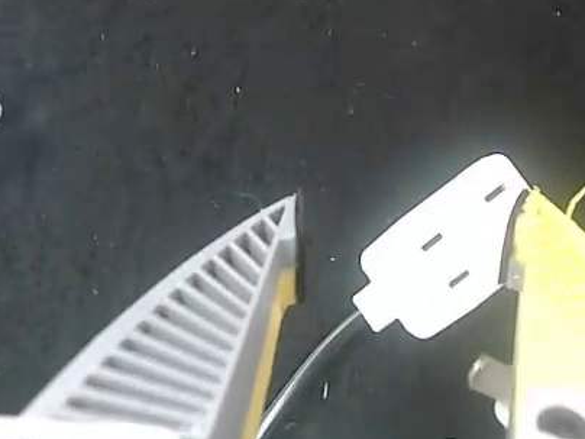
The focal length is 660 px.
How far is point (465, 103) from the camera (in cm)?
20.8
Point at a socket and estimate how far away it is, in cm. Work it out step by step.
Position in the image: (439, 249)
Edge pixels: (414, 209), (483, 300)
Apparent size = √((483 − 414)² + (300 − 209)²) = 114 px
Real size ≈ 3.1 cm
Depth = focal length × real size ÷ apparent size = 660 × 3.1 ÷ 114 = 17.9 cm
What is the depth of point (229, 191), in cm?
19.2
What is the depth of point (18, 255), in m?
0.18
